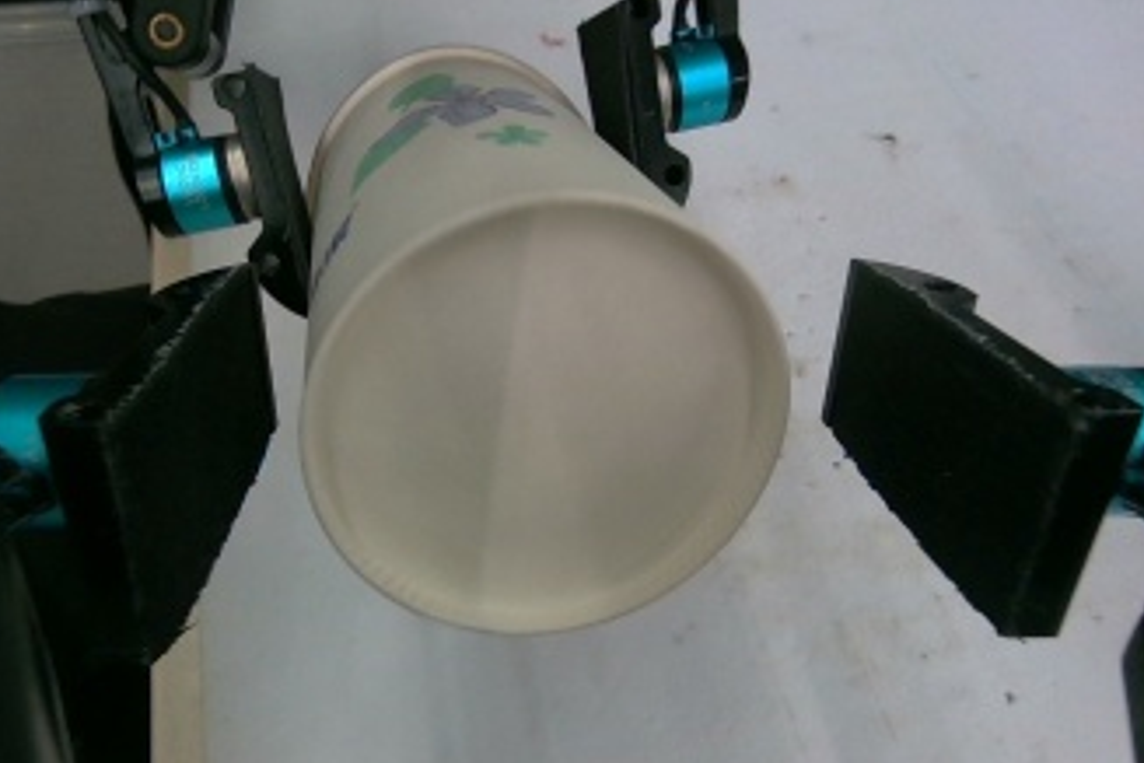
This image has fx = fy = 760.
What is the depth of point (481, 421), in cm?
8.6
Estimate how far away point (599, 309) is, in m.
0.082
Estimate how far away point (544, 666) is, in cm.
19.2
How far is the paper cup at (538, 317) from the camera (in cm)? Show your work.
Actual size ≈ 5.1 cm
Edge pixels: (330, 531), (660, 193)
Apparent size = √((660 - 330)² + (531 - 193)²) = 472 px
Depth = focal length × actual size / apparent size = 760 × 5.1 / 472 = 8.2 cm
